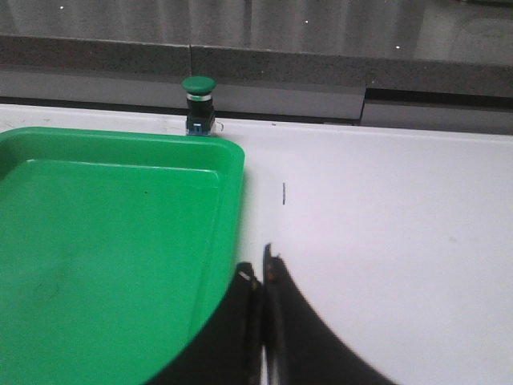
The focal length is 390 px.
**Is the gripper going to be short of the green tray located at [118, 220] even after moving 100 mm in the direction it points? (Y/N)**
Y

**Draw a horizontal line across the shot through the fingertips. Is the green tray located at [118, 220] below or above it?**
Above

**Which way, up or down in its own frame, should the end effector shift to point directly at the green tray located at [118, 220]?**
Down

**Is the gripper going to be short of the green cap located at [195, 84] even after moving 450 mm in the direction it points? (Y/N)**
N

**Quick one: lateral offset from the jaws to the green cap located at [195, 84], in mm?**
70 mm left

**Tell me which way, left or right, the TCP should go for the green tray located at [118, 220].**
Left

